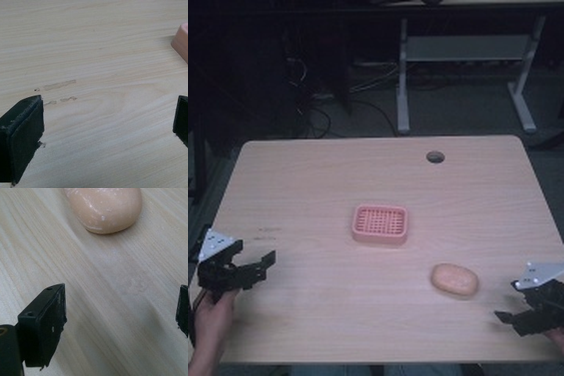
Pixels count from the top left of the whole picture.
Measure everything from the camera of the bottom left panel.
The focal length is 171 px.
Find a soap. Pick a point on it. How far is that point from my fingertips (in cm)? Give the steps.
Where the fingertips would meet: pixel (118, 291), depth: about 11.2 cm
Soap: pixel (106, 207), depth: about 12.0 cm
Ahead = object depth - fingertip depth = 12.0 - 11.2 = 0.8 cm
Right of the fingertips: about -0.8 cm
Down from the fingertips: about -5.9 cm
Distance = sqrt(ahead^2 + right^2 + down^2) = sqrt(0.8^2 + (-0.8)^2 + (-5.9)^2) = 6.0 cm
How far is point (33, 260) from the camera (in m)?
0.132
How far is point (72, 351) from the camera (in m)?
0.115
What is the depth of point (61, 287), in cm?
8.7
